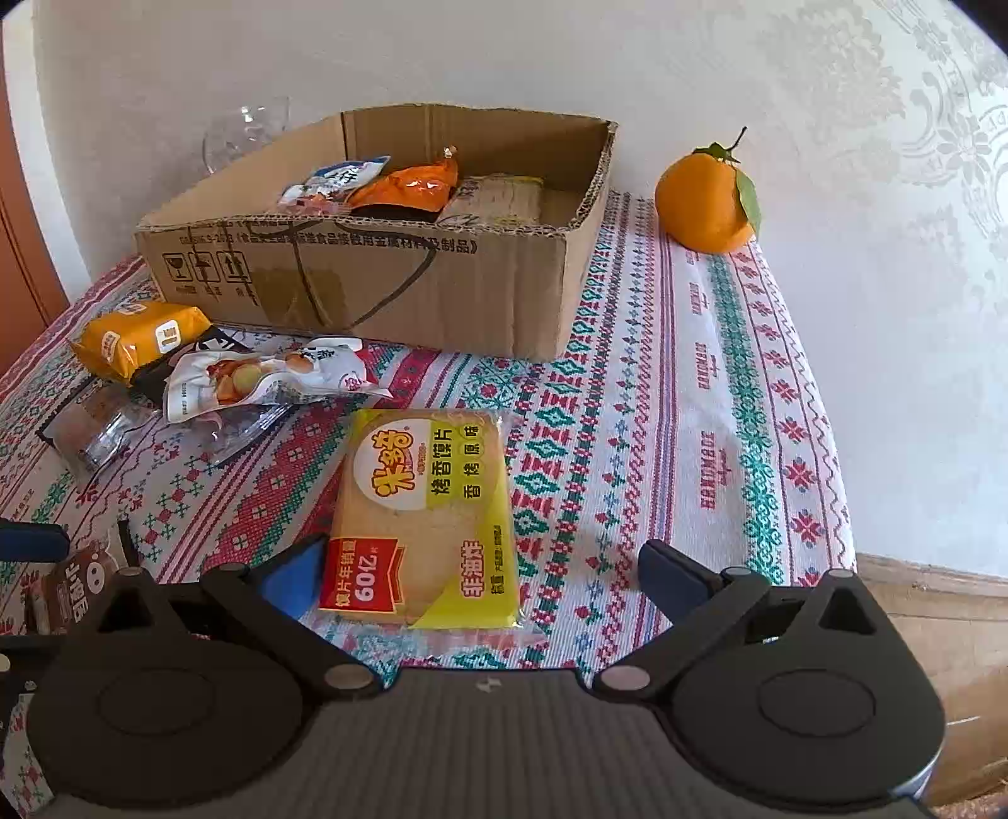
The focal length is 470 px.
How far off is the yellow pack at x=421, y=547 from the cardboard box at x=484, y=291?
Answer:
0.100 m
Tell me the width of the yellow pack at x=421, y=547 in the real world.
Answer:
0.054 m
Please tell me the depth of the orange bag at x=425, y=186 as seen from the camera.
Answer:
0.295 m
